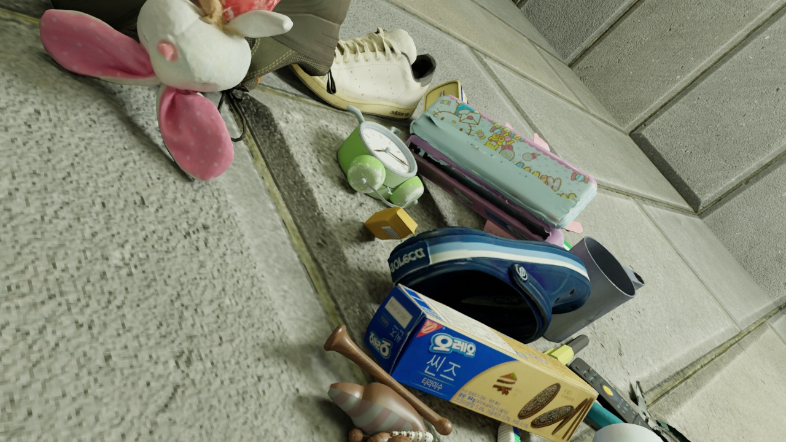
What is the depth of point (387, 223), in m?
0.493
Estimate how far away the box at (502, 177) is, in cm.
63.4
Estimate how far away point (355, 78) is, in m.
0.649
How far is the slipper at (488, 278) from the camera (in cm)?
52.4
